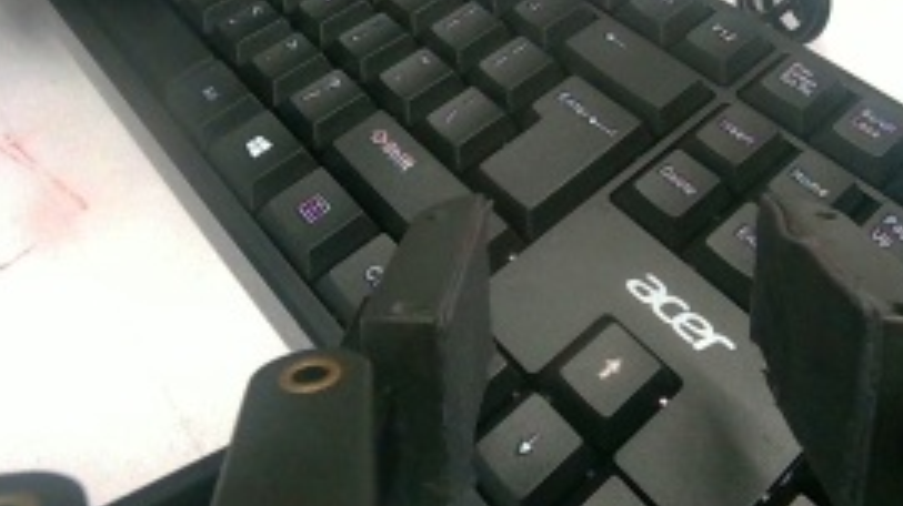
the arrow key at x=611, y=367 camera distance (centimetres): 13
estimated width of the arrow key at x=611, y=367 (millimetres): 17
